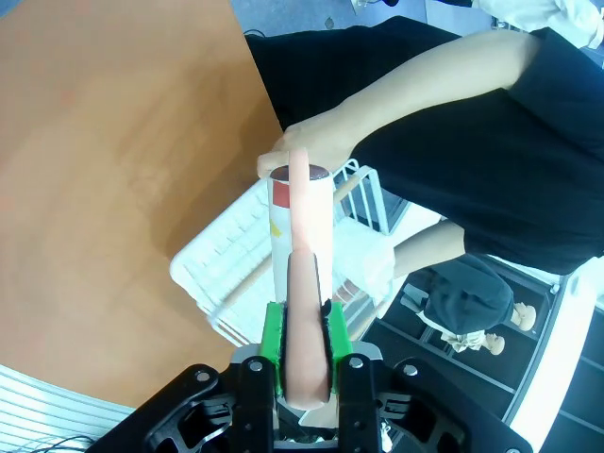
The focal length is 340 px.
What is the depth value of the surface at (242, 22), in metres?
1.268
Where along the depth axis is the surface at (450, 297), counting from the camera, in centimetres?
219.6
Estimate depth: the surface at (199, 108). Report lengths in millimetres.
452
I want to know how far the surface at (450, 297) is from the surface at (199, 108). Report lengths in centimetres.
220.1
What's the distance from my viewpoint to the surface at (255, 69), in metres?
0.499
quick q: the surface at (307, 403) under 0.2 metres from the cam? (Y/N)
Y
